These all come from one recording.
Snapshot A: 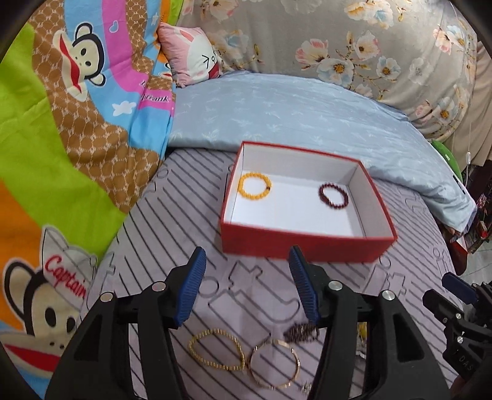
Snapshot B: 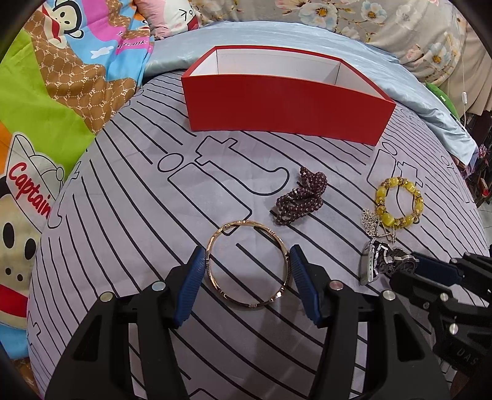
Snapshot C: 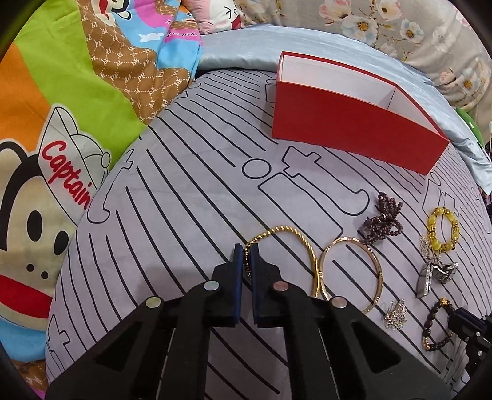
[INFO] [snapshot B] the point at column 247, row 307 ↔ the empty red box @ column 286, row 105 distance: 0.172 metres.
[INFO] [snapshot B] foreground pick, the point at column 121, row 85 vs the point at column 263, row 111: The point at column 263, row 111.
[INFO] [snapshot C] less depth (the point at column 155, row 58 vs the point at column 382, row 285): The point at column 382, row 285.
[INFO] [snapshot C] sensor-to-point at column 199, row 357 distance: 0.041 metres.
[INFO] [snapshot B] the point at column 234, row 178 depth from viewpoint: 0.158 metres.
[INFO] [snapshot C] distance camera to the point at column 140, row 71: 0.250 metres.
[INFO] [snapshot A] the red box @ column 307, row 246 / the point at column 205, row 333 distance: 0.150 metres.
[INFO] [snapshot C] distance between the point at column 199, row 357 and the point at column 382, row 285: 0.136 metres.
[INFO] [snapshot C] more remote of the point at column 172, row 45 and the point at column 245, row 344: The point at column 172, row 45.
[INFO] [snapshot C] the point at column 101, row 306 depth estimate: 0.095 metres.
